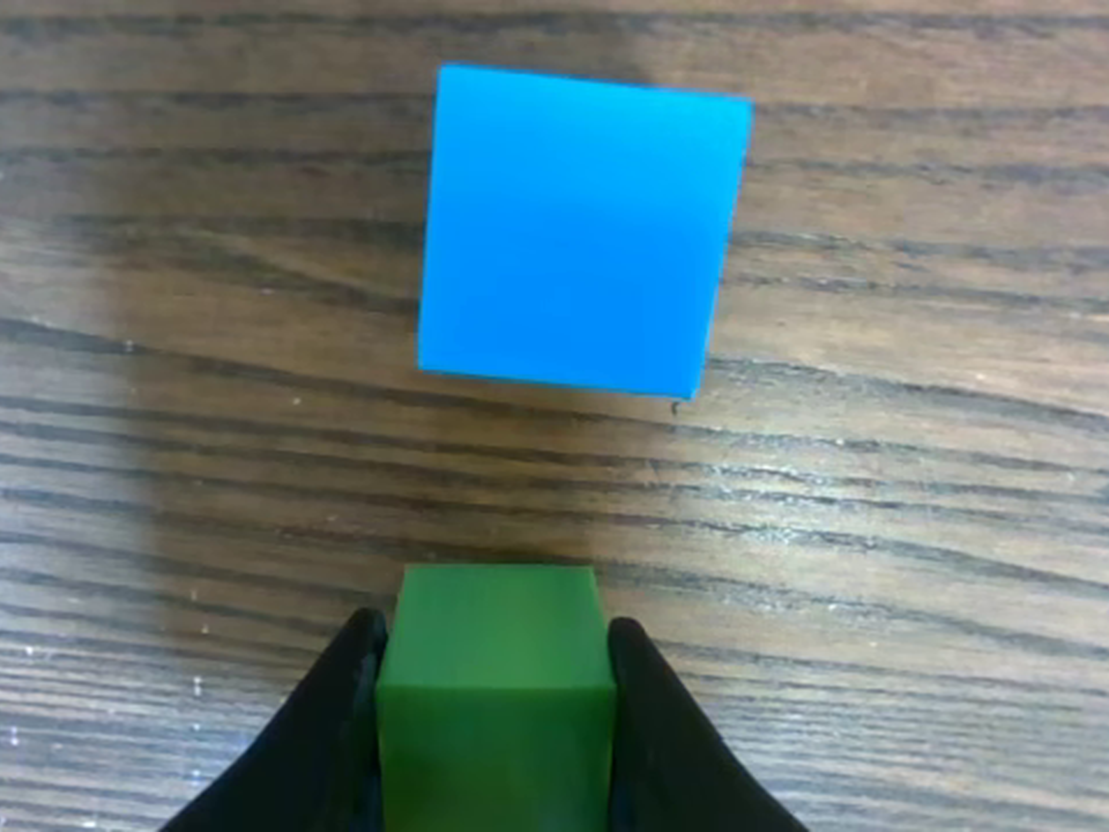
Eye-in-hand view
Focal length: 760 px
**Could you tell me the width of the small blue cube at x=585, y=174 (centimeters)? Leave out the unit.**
2.6

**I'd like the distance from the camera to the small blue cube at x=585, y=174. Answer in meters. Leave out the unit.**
0.066

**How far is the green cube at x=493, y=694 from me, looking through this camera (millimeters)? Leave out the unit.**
77

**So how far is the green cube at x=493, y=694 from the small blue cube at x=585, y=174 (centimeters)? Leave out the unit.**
5.1

